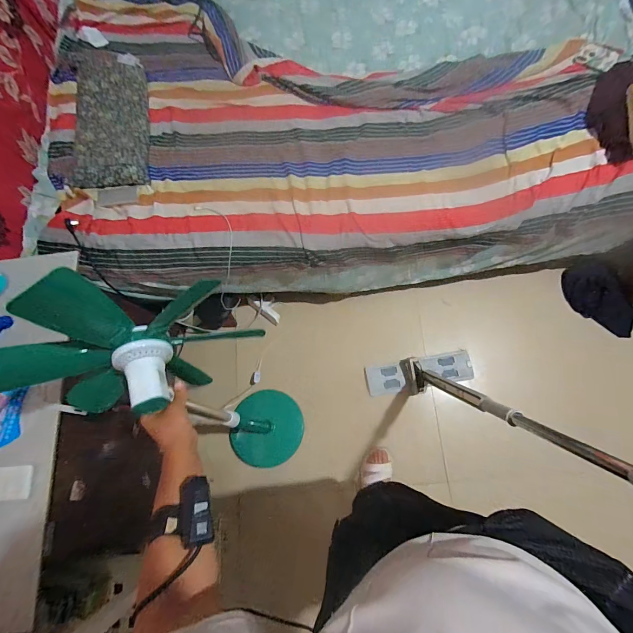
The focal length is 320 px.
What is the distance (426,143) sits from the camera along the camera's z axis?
1080 mm

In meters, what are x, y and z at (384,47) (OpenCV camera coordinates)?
(0.260, -1.030, 1.233)

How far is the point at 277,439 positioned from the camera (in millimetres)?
1339

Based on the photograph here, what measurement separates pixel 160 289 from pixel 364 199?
77.6 cm

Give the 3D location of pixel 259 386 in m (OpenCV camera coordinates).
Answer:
(-0.237, 0.292, 1.353)

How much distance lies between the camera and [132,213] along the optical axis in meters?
1.081

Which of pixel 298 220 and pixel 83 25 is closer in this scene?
pixel 298 220

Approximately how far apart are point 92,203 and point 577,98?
1.622 m

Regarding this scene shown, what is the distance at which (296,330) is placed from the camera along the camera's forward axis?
1.445 m

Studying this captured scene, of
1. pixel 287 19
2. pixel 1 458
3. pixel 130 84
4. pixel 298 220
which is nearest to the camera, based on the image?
pixel 1 458

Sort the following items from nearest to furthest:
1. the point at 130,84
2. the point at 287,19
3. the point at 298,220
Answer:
the point at 298,220
the point at 130,84
the point at 287,19

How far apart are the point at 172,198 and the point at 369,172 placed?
674 millimetres

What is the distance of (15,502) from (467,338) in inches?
61.98

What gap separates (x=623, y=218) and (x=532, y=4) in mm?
830

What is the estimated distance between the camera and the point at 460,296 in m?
1.407

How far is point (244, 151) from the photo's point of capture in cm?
116.1

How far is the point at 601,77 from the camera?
3.438 ft

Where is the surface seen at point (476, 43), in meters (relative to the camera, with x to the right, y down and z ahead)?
(0.585, -0.998, 1.179)

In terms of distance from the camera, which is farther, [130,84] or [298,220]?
[130,84]

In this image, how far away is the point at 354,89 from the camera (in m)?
1.176

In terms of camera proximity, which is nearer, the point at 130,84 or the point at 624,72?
the point at 624,72

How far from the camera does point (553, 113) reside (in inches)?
40.85

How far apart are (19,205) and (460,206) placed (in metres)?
1.405
